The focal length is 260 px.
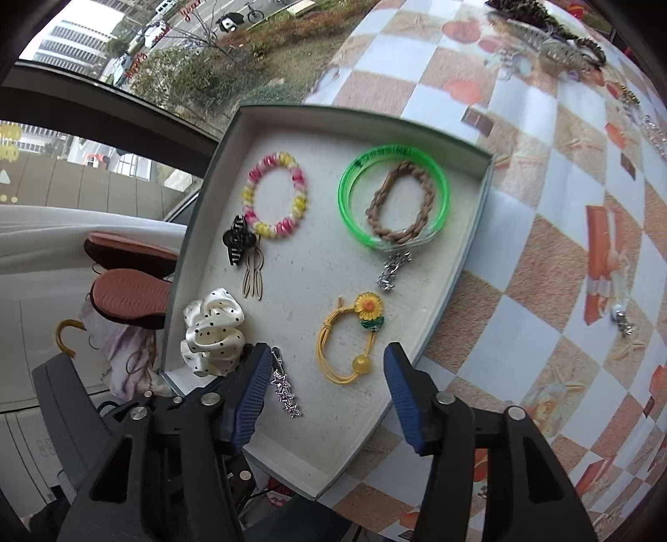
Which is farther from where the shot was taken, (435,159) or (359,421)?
(359,421)

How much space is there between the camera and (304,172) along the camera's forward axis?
194mm

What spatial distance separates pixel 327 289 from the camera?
0.19 metres

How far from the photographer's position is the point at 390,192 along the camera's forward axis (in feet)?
0.56

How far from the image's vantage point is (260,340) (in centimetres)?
21.2

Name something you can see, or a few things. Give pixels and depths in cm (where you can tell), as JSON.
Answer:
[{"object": "looped yellow sunflower cord tie", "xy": [352, 340]}, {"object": "shallow white-lined tray", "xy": [437, 271], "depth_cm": 16.1}]

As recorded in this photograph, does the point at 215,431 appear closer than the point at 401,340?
Yes

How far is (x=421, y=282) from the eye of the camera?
0.543 ft

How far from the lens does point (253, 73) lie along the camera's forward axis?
1.60m

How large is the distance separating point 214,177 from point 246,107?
7.1 centimetres

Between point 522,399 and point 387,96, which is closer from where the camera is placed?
point 522,399

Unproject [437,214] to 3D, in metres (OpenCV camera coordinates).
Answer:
(0.074, -0.046, 0.155)

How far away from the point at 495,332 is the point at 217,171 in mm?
261

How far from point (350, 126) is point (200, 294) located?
0.691 feet

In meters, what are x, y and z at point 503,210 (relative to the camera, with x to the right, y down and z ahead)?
(0.126, -0.053, 0.145)

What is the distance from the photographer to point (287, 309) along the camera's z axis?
20.1cm

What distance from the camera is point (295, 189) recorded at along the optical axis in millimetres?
192
